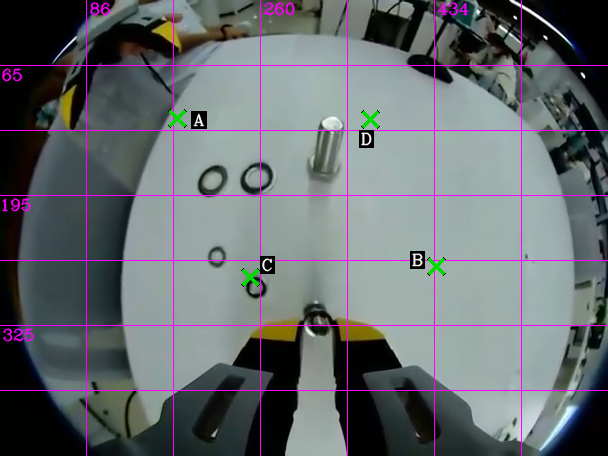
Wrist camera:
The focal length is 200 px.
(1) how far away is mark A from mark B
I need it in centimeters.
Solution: Close to 37.7 cm.
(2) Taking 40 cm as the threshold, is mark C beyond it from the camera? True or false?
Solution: False.
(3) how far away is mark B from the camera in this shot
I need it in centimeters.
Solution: Around 17.5 cm.
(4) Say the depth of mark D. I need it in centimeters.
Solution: I'd estimate 21.4 cm.
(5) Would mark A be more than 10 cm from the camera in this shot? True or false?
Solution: True.
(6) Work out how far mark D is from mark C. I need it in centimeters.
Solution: Roughly 22.3 cm.
